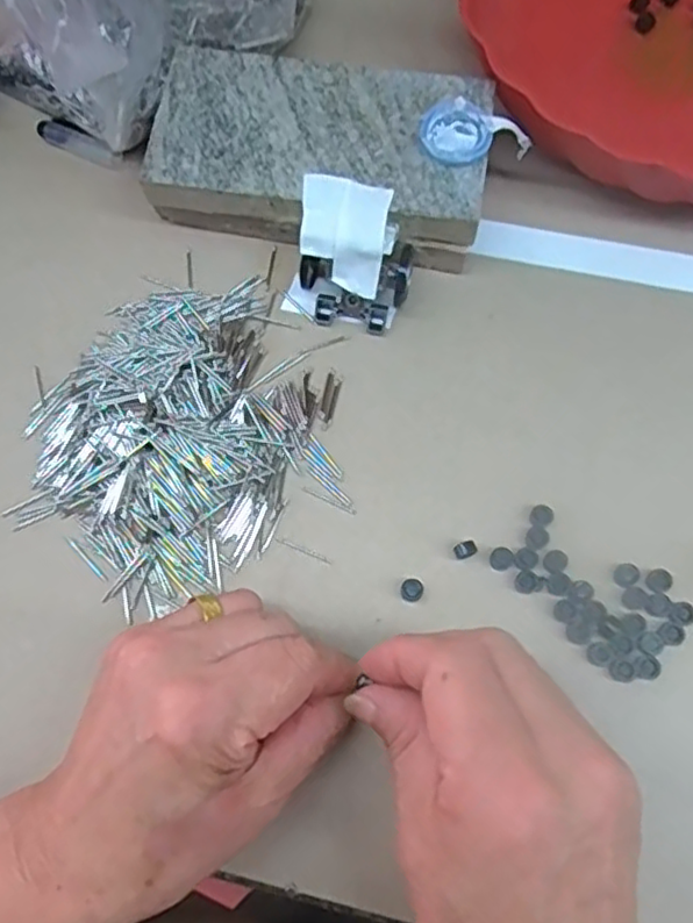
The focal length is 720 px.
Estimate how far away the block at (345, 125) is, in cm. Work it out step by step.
Edges: (150, 134), (487, 170)
Physical size ~ 15.8 cm
Size in pixels = sqrt((487 - 150)**2 + (170 - 134)**2) = 339 px
Distance from the camera = focal length * physical size / size in pixels = 720 * 15.8 / 339 = 33.6 cm
